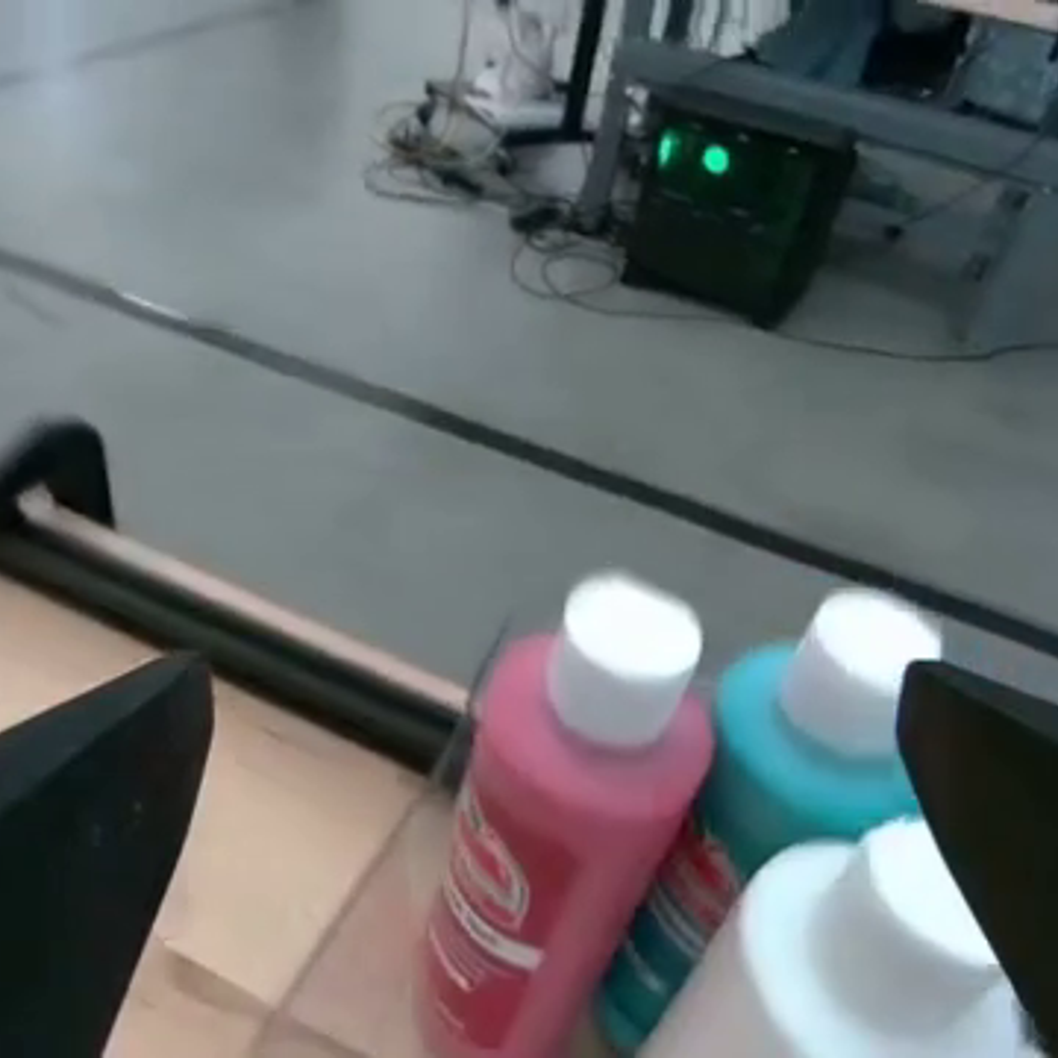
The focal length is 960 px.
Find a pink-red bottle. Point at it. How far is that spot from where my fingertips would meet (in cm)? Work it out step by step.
Where the fingertips would meet: pixel (563, 696), depth ~ 10.9 cm
Pink-red bottle: pixel (592, 759), depth ~ 19.1 cm
Forward = object depth - fingertip depth = 19.1 - 10.9 = 8.2 cm
Right of the fingertips ~ 1.4 cm
Down from the fingertips ~ 2.7 cm
Total distance = sqrt(forward**2 + right**2 + down**2) = sqrt(8.2**2 + 1.4**2 + 2.7**2) = 8.7 cm
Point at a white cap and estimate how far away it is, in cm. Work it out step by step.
Pixel: (624, 662)
Opposite edges: (584, 737), (652, 590)
Apparent size = sqrt((652 - 584)**2 + (737 - 590)**2) = 162 px
Actual size ~ 3.2 cm
Depth = focal length * actual size / apparent size = 960 * 3.2 / 162 = 19.0 cm
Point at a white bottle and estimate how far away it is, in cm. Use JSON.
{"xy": [844, 971], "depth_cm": 15.4}
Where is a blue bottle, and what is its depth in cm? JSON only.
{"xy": [806, 780], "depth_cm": 19.8}
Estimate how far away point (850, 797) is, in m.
0.195
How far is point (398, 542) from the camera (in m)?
1.763
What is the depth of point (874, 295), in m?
2.963
